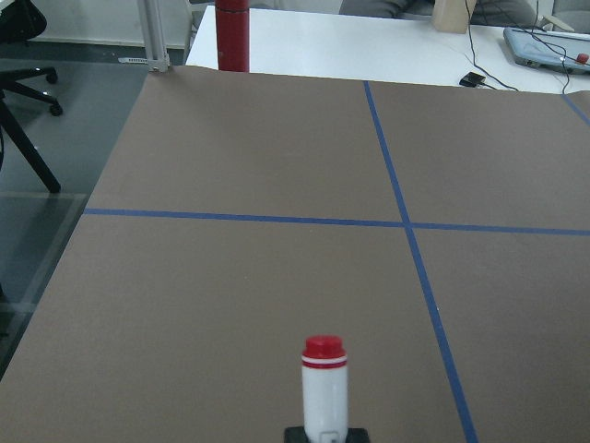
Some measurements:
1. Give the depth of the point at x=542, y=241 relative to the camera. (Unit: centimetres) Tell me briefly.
Roughly 53.9 cm.
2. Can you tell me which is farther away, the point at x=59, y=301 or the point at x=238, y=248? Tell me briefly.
The farther one is the point at x=238, y=248.
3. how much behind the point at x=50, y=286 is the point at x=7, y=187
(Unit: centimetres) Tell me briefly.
Around 129.1 cm deeper.
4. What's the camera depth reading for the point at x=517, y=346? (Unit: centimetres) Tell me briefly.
Around 43.0 cm.
